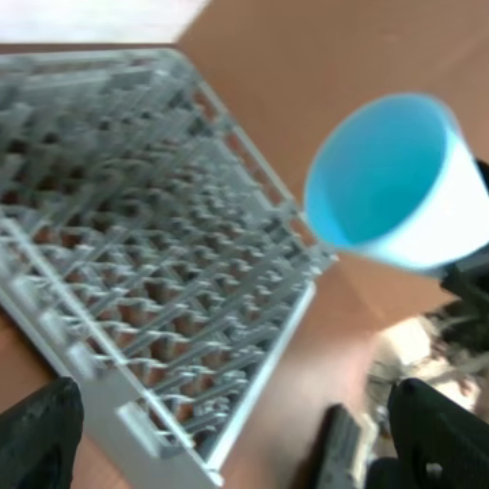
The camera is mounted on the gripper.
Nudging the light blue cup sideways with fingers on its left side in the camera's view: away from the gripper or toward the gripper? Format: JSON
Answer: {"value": "away from the gripper"}
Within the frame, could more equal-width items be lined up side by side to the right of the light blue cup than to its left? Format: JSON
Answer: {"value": "no"}
